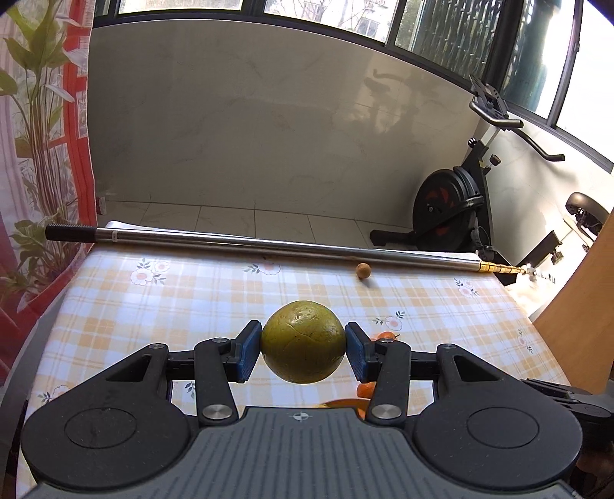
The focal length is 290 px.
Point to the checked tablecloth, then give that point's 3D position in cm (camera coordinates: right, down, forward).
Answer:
[153,307], at (-20.9, 6.7, 36.4)

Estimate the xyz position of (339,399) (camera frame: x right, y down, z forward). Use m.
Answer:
(0.042, 0.156, 0.294)

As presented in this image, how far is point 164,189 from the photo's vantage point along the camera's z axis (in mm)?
1383

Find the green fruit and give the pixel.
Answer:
[302,341]

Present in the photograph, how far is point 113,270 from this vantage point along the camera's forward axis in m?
0.393

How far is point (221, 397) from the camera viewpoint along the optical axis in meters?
0.066

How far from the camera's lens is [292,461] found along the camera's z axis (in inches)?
1.75

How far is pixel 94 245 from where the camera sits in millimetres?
424

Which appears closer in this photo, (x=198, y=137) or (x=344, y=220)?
(x=198, y=137)

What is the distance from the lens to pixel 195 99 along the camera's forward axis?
44.28 inches

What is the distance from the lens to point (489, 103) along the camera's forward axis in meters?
0.929

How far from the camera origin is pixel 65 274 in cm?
64.7

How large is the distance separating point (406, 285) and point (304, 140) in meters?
1.061

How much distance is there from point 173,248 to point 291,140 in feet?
3.472

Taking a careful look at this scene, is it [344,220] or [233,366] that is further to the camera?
[344,220]

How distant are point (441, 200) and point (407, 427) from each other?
1.485 m

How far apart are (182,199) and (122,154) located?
16.84 inches

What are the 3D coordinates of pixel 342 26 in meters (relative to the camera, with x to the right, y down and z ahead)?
(0.208, -1.191, 1.102)

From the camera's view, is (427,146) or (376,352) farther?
(427,146)
